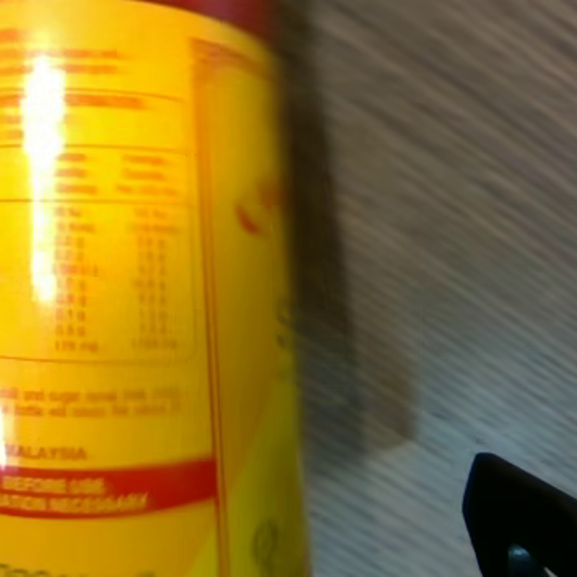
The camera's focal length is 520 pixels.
tool-frame up/down offset to the bottle at [103, 465]:
Up: 3.2 centimetres
the bottle at [103, 465] horizontal side vs hand:
Left
